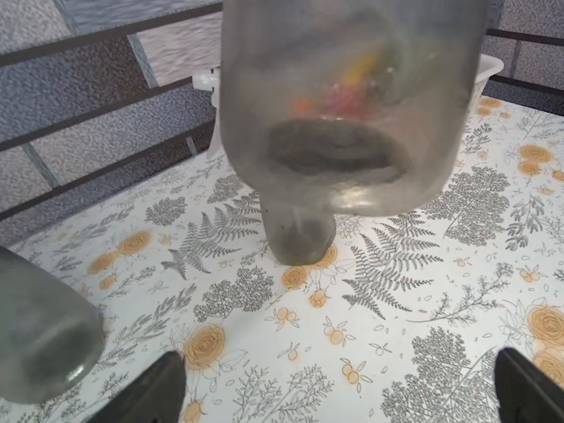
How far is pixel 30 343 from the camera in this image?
300mm

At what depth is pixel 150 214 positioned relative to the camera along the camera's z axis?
19.69 inches

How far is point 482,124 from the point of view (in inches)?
19.72

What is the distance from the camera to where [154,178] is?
0.57 meters

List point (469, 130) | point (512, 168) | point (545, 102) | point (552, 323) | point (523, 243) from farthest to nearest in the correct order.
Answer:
point (545, 102) → point (469, 130) → point (512, 168) → point (523, 243) → point (552, 323)

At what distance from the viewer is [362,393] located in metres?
0.27

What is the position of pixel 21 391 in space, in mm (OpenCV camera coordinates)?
(-206, 134, 311)

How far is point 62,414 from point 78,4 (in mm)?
457

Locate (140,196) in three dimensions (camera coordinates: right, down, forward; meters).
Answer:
(-0.214, -0.025, 0.540)

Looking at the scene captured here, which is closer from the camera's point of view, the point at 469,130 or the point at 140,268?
the point at 140,268

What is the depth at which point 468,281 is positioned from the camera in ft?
1.02

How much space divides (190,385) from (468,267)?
292mm

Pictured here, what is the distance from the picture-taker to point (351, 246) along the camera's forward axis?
0.38 m

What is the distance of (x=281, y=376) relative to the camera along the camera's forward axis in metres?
0.30

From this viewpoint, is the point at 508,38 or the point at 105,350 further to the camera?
the point at 508,38

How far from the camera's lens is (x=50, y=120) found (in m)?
0.51

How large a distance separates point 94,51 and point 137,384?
53.9cm

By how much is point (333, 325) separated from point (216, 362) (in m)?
0.11

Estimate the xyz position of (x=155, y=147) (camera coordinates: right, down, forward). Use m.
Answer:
(-0.218, -0.109, 0.603)

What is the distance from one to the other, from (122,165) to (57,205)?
0.343 ft

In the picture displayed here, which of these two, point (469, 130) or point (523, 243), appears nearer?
point (523, 243)

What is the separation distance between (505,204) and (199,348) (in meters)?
0.39

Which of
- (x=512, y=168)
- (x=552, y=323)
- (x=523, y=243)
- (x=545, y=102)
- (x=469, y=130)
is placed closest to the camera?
(x=552, y=323)
